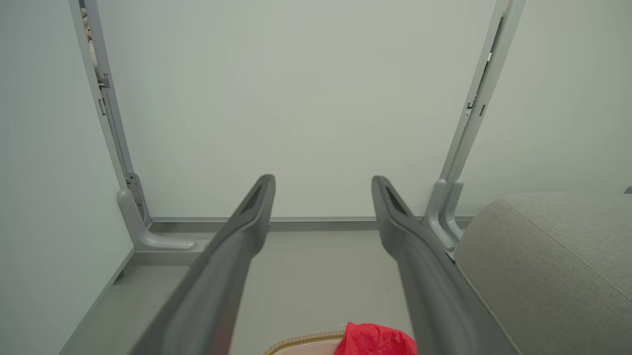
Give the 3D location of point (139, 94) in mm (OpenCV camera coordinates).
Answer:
(-423, -182, 565)

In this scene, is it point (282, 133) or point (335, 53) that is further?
point (282, 133)

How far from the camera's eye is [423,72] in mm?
639

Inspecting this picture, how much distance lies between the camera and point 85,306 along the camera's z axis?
1.452 feet

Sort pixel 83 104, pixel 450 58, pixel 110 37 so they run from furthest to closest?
pixel 450 58 > pixel 110 37 > pixel 83 104

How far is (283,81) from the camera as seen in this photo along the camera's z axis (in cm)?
60.2

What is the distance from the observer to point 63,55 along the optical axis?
1.235 ft

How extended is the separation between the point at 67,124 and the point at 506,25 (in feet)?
3.28

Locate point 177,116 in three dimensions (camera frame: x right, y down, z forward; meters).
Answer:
(-0.348, -0.136, 0.602)

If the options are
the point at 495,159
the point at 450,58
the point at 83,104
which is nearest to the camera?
the point at 83,104

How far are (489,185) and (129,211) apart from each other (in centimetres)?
109.0

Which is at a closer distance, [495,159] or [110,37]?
[110,37]

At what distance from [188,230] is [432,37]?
90.3 centimetres

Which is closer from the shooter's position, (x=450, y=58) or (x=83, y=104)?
(x=83, y=104)

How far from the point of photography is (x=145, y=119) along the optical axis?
59.3 centimetres

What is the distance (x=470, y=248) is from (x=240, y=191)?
63.5 cm

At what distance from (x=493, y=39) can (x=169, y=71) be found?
823 millimetres

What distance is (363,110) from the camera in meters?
0.67

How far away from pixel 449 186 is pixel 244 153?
2.204ft

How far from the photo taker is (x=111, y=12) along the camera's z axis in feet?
1.58

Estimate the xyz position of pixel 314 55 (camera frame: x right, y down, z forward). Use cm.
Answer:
(-0.4, -27.7, 58.5)

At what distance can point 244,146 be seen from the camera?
2.175 feet

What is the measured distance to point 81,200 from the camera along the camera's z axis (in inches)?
17.15
